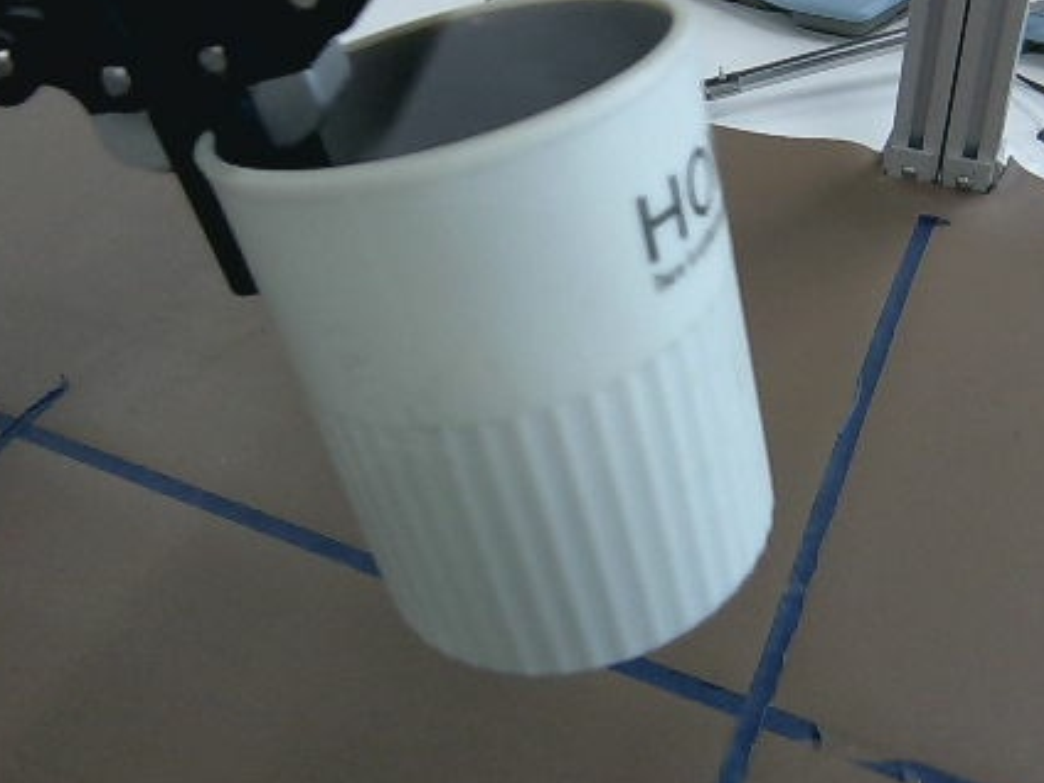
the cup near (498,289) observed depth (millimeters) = 198
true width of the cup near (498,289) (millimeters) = 89
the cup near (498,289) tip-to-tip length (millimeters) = 144
